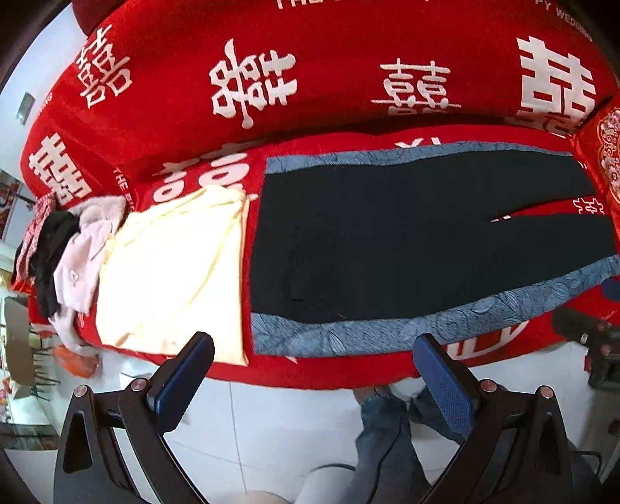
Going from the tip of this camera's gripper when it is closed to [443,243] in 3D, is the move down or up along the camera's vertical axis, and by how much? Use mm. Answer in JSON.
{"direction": "up", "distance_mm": 65}

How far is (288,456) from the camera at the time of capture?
0.680m

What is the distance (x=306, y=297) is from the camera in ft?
1.076

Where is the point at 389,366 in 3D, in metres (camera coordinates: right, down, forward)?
(0.116, 0.153, 0.323)

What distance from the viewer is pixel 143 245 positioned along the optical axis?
1.569 ft

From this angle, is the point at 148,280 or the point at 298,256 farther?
the point at 148,280

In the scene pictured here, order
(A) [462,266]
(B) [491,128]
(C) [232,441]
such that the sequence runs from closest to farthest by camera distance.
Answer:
(A) [462,266], (B) [491,128], (C) [232,441]

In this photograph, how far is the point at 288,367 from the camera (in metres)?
0.353

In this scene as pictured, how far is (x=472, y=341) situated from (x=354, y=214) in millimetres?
275

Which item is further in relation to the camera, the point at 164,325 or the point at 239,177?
the point at 239,177

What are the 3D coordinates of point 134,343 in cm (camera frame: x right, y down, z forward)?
(-41.2, 18.4, 41.9)

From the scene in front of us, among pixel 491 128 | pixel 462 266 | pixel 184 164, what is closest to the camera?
pixel 462 266

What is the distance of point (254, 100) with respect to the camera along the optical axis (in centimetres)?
38.5

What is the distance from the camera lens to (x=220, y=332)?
360 millimetres

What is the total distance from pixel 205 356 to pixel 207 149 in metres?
0.555

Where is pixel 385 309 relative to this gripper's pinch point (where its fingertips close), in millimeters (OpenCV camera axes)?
(99, 27, 178)

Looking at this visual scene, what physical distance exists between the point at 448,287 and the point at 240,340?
0.321m

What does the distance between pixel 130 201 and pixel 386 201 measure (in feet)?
2.595

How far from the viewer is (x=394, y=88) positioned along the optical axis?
354 millimetres

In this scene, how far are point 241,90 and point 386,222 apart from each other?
384mm

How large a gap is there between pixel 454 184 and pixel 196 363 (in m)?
0.429

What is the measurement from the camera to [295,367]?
1.147 ft

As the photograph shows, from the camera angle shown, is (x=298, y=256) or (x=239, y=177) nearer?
(x=298, y=256)

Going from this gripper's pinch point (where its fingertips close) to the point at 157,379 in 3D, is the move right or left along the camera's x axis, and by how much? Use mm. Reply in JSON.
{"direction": "left", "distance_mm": 60}

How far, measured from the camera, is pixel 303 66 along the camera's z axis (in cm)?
34.1

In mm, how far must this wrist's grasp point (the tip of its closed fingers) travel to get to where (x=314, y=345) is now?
186

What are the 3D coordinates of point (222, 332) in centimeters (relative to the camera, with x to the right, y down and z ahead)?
(-14.6, 11.1, 36.0)
